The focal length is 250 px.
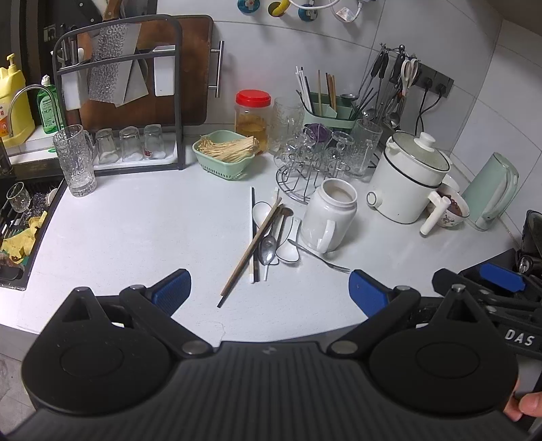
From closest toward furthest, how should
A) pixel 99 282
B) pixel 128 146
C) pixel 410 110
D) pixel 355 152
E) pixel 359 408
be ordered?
pixel 359 408 → pixel 99 282 → pixel 128 146 → pixel 355 152 → pixel 410 110

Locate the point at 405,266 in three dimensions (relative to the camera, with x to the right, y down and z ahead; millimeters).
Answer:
(292, 111, 483)

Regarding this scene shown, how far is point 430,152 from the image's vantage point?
19.06 inches

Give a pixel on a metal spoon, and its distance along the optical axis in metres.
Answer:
(268, 248), 0.462 metres

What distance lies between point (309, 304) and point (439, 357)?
366mm

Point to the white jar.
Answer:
[329, 214]

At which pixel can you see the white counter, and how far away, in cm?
[142, 231], 44.3 cm

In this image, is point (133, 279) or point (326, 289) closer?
point (133, 279)

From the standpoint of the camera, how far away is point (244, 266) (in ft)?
1.40

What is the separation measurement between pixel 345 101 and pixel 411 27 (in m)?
0.36

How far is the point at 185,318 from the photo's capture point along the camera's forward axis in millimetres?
346

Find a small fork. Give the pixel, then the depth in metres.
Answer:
[320,258], 0.467 metres

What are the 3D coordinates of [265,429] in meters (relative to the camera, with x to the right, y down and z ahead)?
(-0.001, 0.040, 0.035)

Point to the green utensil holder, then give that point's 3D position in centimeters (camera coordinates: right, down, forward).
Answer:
(325, 114), at (16.0, -28.5, 67.0)

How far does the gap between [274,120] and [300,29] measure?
269 millimetres

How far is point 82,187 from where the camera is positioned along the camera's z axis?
47.0cm

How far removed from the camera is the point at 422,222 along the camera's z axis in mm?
600

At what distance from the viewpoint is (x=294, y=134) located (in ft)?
1.88

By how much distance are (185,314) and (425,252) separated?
1.740 ft

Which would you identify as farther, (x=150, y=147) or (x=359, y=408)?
(x=150, y=147)

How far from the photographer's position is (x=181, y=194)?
53.0cm

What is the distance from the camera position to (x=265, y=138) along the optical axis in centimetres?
67.8
